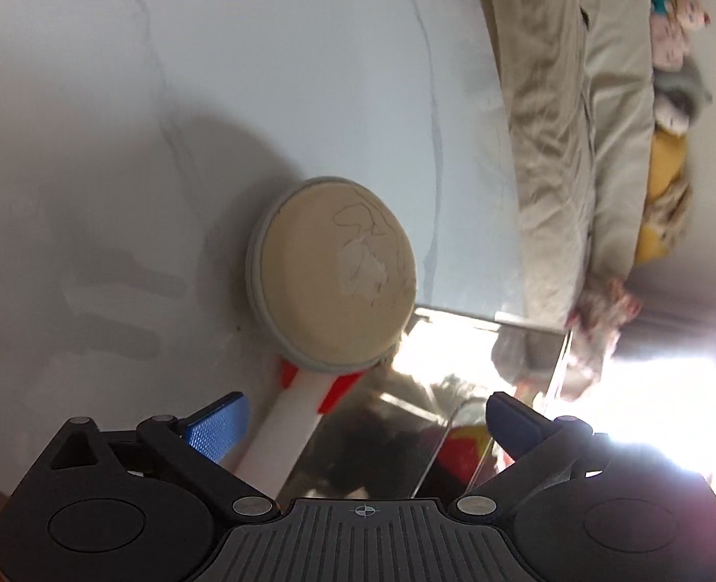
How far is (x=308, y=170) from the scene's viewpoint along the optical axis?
189mm

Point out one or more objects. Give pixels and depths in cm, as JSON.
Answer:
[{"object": "white marble table", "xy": [262, 95], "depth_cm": 15.4}, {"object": "beige cover", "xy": [567, 146], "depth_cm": 83.0}, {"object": "beige round disc", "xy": [333, 283], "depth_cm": 15.9}]

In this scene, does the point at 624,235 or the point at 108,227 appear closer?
the point at 108,227

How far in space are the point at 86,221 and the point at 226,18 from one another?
0.335 ft

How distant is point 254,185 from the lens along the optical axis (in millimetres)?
163

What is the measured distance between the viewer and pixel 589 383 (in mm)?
1459

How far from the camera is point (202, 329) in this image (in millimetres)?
155

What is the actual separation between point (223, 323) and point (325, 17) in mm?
169

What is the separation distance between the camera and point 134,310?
0.127 meters

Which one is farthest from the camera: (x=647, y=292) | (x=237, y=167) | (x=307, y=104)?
(x=647, y=292)

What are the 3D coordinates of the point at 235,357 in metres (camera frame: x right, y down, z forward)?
(-0.058, 0.031, 0.173)

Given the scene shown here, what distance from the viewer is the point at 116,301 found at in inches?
4.74

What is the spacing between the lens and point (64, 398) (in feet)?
0.343

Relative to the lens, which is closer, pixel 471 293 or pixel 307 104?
pixel 307 104

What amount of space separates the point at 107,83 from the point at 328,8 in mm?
131

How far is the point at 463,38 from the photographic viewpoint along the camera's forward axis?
307 millimetres

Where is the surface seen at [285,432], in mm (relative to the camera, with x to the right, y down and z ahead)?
(-42, 82, 209)

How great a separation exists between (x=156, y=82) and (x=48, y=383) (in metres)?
0.115
